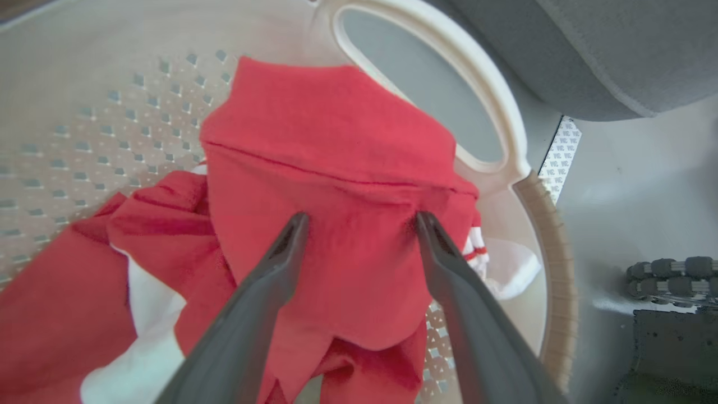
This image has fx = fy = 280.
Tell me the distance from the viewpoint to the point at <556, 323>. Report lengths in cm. 10.2 centimetres
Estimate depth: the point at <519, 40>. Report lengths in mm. 247 millimetres
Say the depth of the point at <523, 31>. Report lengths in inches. 9.4 inches
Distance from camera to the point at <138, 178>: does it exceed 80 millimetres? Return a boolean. True
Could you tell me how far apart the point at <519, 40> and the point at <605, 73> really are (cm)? 7.9 centimetres
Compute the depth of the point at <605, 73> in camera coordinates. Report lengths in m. 0.226 metres
